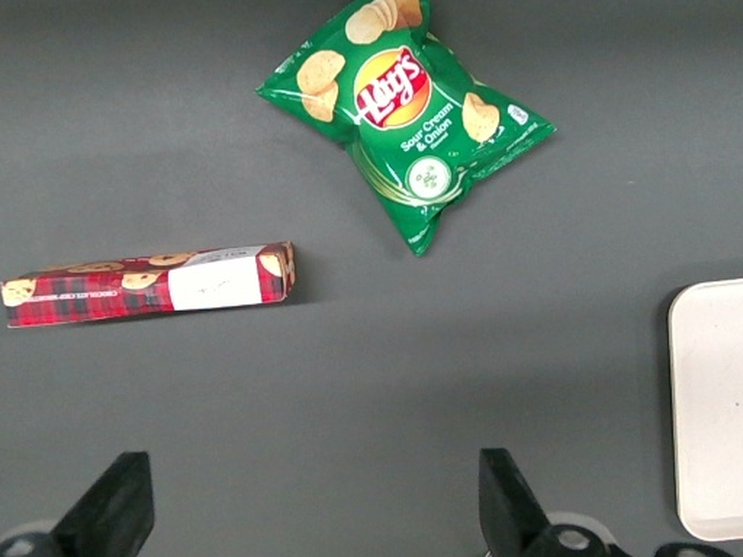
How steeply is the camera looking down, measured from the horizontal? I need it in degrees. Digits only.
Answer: 83
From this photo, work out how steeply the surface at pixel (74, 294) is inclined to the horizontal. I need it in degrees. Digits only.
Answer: 4
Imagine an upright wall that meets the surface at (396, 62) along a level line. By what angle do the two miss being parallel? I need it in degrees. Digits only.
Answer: 84
